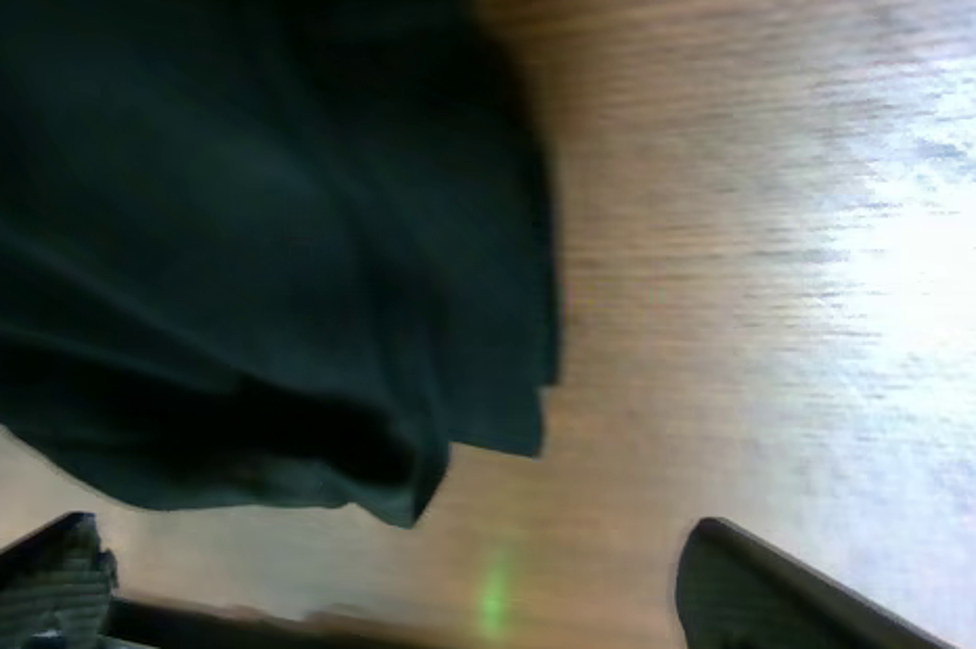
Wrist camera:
Q: How much does the wrist need to advance for the fingertips to be even with the garment @ (139, 212) (millimetres)? Return JSON.
A: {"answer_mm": 50}
Q: The gripper must shift which way to line up with the garment @ (139, 212), left or right? Return JSON.
A: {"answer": "left"}
